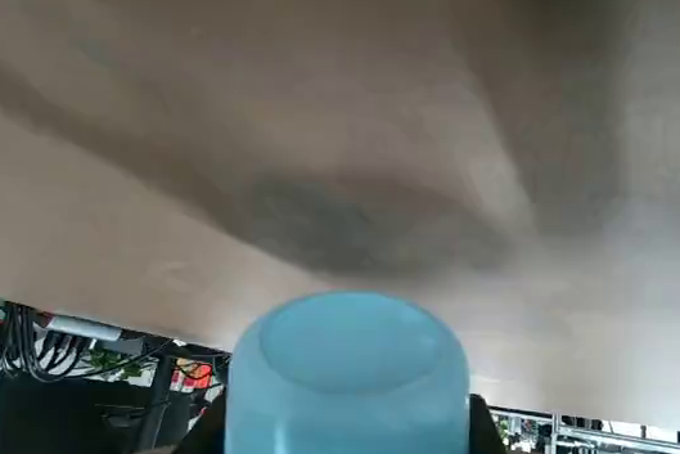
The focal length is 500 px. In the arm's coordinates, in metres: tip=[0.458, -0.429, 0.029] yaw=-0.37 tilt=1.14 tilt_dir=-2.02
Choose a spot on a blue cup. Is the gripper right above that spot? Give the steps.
Blue cup: at (346, 421)
Where the gripper would land: (379, 261)
Gap right in the image ≈ 0.004 m
Gap up in the image ≈ 0.058 m, ignoring height (the point only appears below the landing spot because of the viewpoint)
Image right, in the arm's axes = (cos(yaw), sin(yaw)) = (cos(-0.37), sin(-0.37)) = (0.932, -0.362)
Image up, in the arm's axes = (-sin(yaw), cos(yaw)) = (0.362, 0.932)
Move = gap right * image right + gap up * image up = 0.004 * (0.932, -0.362) + 0.058 * (0.362, 0.932) = (0.025, 0.053) m
Goal = tip + move = (0.458, -0.429) + (0.025, 0.053) = (0.483, -0.376) m
Length of the move = sqrt(0.025^2 + 0.053^2) = 0.059 m
Lined up (within 0.02 m)? 0.059 >= 0.02, so no
